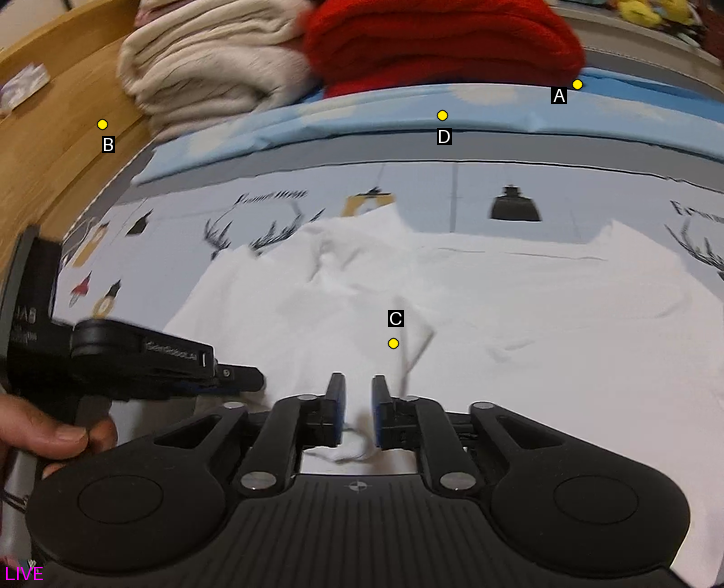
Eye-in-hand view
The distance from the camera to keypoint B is 0.667 metres.
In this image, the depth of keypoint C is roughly 0.264 metres.
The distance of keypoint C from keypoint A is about 0.696 metres.
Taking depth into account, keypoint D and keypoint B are 0.924 metres apart.
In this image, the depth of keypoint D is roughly 0.460 metres.
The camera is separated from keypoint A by 0.493 metres.
